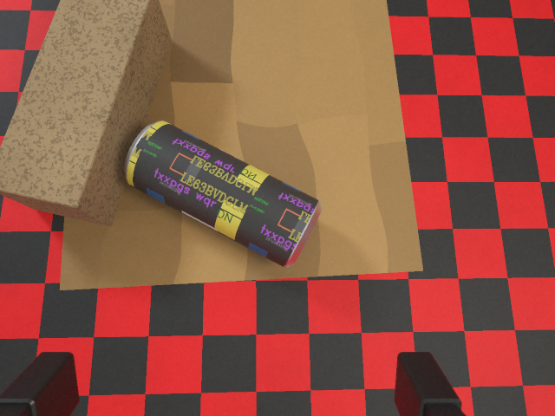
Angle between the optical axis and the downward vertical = 14°
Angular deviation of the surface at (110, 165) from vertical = 0°
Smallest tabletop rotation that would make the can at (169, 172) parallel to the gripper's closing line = 28°
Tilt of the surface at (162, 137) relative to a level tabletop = 22°
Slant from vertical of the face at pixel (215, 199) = 64°
